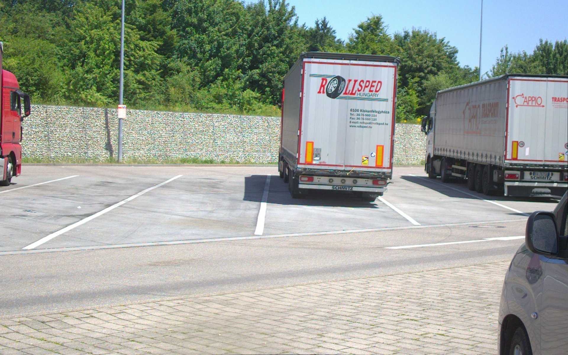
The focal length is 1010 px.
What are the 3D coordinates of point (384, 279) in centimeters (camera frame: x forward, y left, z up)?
(1106, -112, -114)

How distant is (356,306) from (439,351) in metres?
2.01

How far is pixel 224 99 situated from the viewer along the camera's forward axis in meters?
56.3

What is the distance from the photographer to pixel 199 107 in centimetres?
5283

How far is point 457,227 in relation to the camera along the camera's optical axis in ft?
73.4

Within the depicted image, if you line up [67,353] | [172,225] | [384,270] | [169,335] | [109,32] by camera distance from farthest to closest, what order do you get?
[109,32] > [172,225] > [384,270] > [169,335] > [67,353]

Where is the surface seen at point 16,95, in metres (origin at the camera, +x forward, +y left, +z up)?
(29.18, 7.66, 2.22)

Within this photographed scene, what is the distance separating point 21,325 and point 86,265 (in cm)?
567

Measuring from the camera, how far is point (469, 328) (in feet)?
27.5

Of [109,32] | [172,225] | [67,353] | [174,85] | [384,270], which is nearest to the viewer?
[67,353]

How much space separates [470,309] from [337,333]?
189cm

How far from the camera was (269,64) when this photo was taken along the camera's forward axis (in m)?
59.9

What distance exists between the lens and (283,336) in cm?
783

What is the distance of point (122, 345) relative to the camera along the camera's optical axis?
7.31m

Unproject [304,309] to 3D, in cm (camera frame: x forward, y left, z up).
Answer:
(911, -21, -121)

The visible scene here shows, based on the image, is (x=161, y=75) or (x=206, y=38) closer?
(x=161, y=75)

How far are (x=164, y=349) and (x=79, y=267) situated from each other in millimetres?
6194

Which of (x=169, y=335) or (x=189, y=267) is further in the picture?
(x=189, y=267)

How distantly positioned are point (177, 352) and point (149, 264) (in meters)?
6.64

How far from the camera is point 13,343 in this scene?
725 cm

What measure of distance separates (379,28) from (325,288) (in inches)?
2404

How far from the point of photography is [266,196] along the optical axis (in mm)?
29352

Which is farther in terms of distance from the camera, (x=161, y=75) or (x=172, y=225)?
(x=161, y=75)
